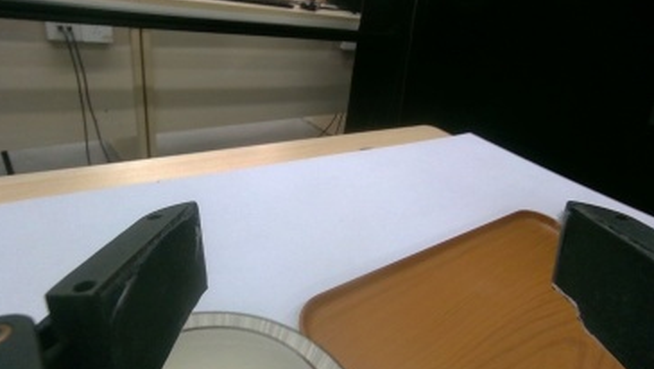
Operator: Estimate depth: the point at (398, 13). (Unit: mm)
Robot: Around 1498 mm
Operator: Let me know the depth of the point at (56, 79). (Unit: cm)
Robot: Around 122.5 cm
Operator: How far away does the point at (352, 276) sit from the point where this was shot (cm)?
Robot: Around 35.1 cm
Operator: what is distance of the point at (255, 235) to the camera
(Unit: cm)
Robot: Around 38.2 cm
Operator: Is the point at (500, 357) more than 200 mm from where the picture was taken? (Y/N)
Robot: Y
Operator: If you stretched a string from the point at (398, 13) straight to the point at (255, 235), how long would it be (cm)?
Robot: Around 136.6 cm
